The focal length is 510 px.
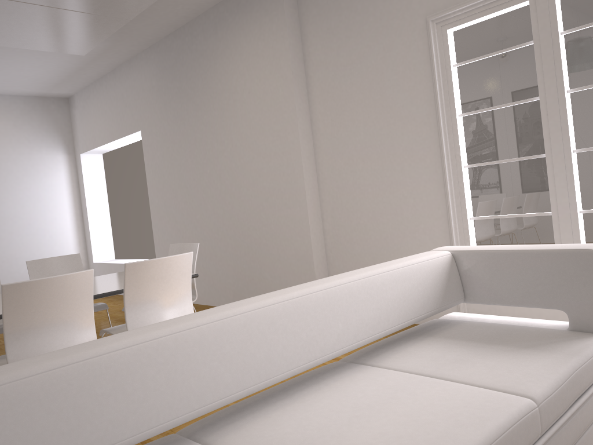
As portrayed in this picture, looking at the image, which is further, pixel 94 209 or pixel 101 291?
pixel 94 209

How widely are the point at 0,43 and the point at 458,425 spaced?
626cm

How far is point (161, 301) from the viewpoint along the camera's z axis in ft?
10.7

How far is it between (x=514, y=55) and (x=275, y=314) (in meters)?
2.97

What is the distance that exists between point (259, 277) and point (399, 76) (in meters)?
2.64

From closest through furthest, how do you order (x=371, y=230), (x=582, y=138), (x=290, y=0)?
(x=582, y=138) < (x=371, y=230) < (x=290, y=0)

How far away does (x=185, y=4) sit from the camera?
5.71 meters

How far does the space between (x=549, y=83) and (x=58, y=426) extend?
11.5 feet

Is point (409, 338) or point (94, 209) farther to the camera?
point (94, 209)

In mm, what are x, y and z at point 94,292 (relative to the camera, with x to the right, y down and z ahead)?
(-1356, 545, 3449)

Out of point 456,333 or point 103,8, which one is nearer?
point 456,333

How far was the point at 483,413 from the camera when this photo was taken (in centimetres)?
143

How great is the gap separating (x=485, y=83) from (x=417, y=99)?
1.88 feet

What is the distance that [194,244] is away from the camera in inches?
173

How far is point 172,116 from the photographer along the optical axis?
6.72 meters

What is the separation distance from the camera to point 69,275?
281cm

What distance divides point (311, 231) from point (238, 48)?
2.18 m

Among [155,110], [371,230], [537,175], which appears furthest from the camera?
[155,110]

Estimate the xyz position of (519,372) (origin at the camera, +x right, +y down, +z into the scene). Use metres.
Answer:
(0.74, 0.53, 1.71)

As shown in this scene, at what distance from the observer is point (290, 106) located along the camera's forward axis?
509 centimetres

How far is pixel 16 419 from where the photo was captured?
115 centimetres

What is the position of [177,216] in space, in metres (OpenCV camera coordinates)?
(-1.59, 0.06, 6.86)

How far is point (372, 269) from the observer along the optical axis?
2148mm
